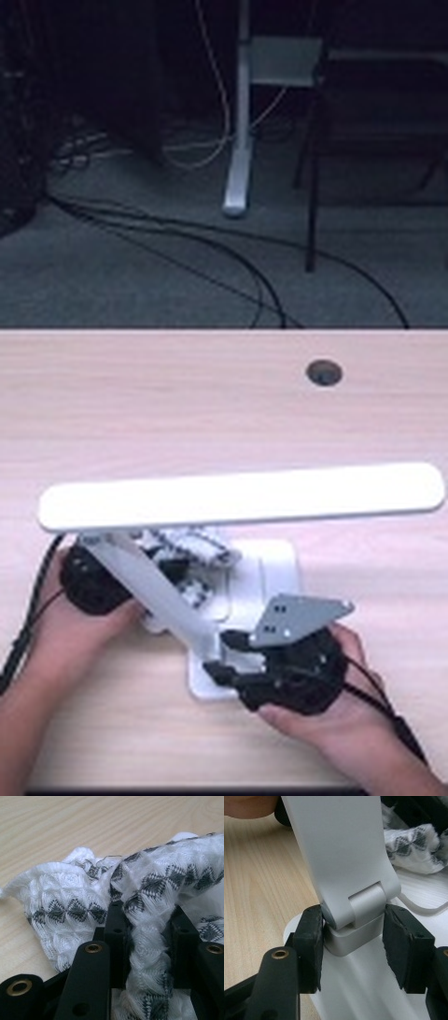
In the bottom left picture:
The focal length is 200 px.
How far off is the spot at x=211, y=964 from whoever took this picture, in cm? 6.1 cm
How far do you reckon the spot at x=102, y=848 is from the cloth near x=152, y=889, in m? 0.114 m
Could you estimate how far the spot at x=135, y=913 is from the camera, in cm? 8.2 cm
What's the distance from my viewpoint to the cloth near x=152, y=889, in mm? 79 mm
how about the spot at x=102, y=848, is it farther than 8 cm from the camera Yep
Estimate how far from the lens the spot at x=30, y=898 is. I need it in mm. 102 mm
